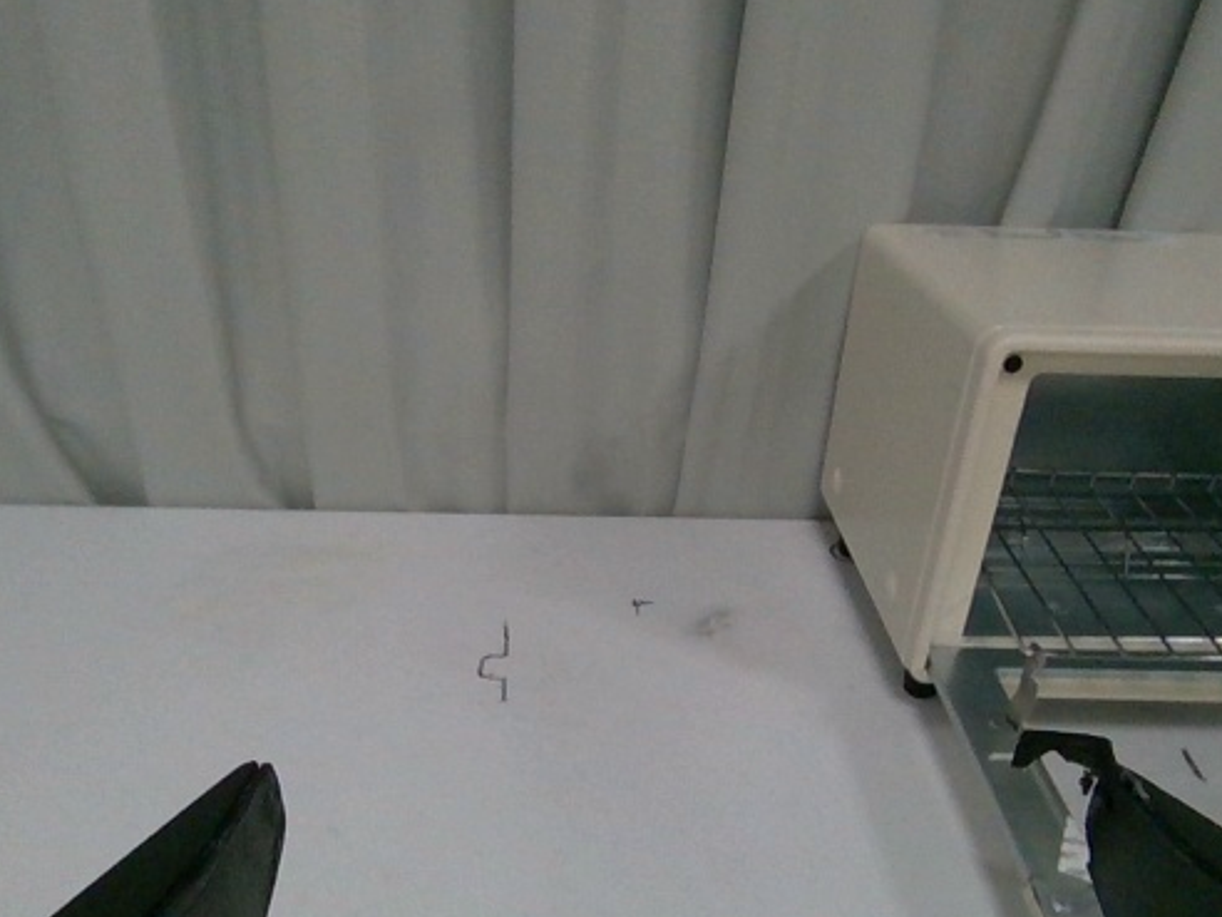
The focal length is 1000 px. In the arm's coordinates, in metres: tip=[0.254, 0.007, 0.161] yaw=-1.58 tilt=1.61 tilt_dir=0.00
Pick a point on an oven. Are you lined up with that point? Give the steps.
Oven: pixel (950, 426)
Going straight down, the gripper lands: below the image
Gap right in the image ≈ 0.156 m
Gap up in the image ≈ 0.327 m
Image right, in the arm's axes = (cos(yaw), sin(yaw)) = (cos(-1.58), sin(-1.58)) = (-0.009, -1.000)
Image up, in the arm's axes = (-sin(yaw), cos(yaw)) = (1.000, -0.009)
Move = gap right × image right + gap up × image up = 0.156 × (-0.009, -1.000) + 0.327 × (1.000, -0.009) = (0.326, -0.159) m
New position = tip + move = (0.254, 0.007) + (0.326, -0.159) = (0.580, -0.152) m
Distance to move = √(0.326² + (-0.159)²) = 0.363 m
Lined up (within 0.02 m)? 0.363 ≥ 0.02, so no
